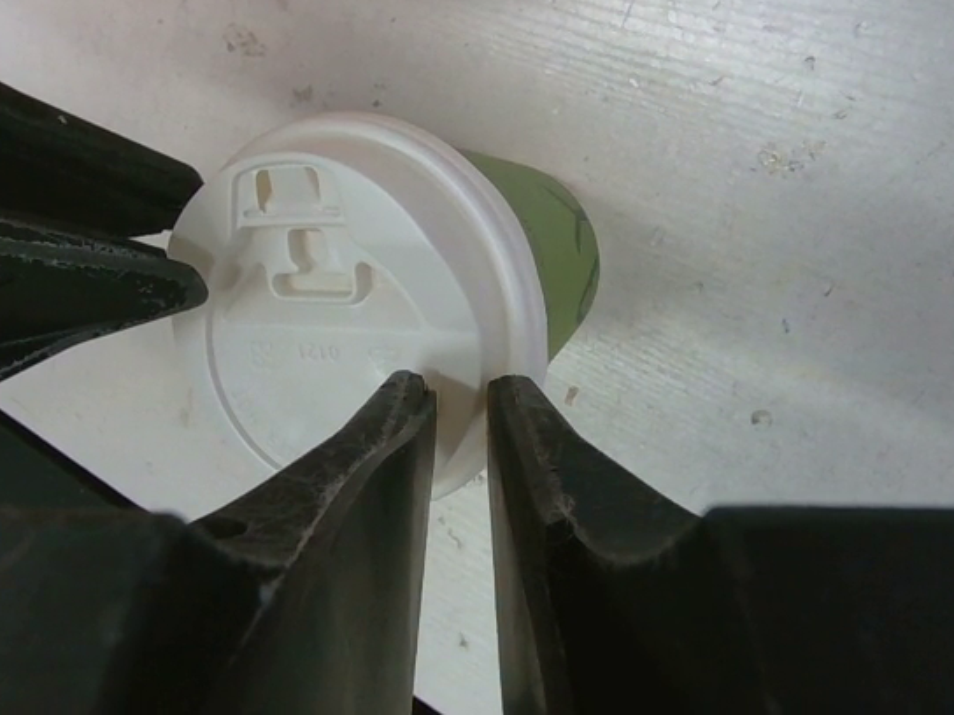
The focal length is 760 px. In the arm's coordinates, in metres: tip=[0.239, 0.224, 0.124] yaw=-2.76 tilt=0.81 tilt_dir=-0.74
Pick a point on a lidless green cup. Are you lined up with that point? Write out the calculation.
Lidless green cup: pixel (542, 202)
Spot straight below the gripper: (458, 385)
Offset right in the picture ≈ -0.016 m, after correcting for the viewing angle (in raw pixels, the point is right of the landing spot)
Offset up in the picture ≈ 0.031 m
Picture right, in the arm's axes = (cos(yaw), sin(yaw)) = (cos(-2.76), sin(-2.76)) = (-0.928, -0.372)
Picture up, in the arm's axes = (-sin(yaw), cos(yaw)) = (0.372, -0.928)
Move = offset right · picture right + offset up · picture up = -0.016 · (-0.928, -0.372) + 0.031 · (0.372, -0.928) = (0.026, -0.023) m
New position = tip + move = (0.239, 0.224) + (0.026, -0.023) = (0.265, 0.201) m
Length of the move = √(0.026² + (-0.023)²) = 0.035 m
Lined up (within 0.02 m)? 0.035 ≥ 0.02, so no
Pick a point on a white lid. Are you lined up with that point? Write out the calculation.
White lid: pixel (351, 242)
Spot straight below the gripper: (458, 385)
Offset right in the picture ≈ -0.021 m
Offset up in the picture ≈ 0.028 m
Picture right, in the arm's axes = (cos(yaw), sin(yaw)) = (cos(-2.76), sin(-2.76)) = (-0.928, -0.372)
Picture up, in the arm's axes = (-sin(yaw), cos(yaw)) = (0.372, -0.928)
Move = offset right · picture right + offset up · picture up = -0.021 · (-0.928, -0.372) + 0.028 · (0.372, -0.928) = (0.030, -0.018) m
New position = tip + move = (0.239, 0.224) + (0.030, -0.018) = (0.269, 0.206) m
Length of the move = √(0.030² + (-0.018)²) = 0.035 m
Lined up (within 0.02 m)? 0.035 ≥ 0.02, so no
